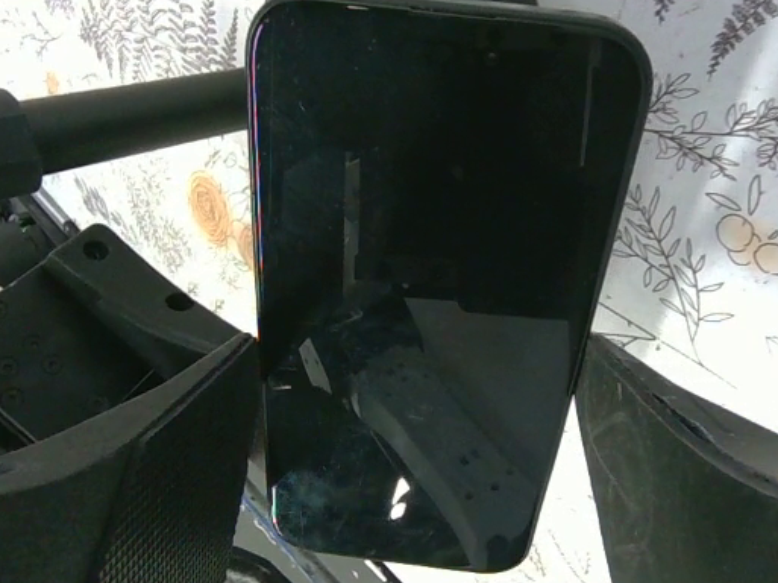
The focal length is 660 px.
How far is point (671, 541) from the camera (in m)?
0.09
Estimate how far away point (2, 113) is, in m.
0.12
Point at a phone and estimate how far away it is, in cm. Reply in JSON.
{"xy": [448, 113], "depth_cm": 11.4}
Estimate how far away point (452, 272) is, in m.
0.13
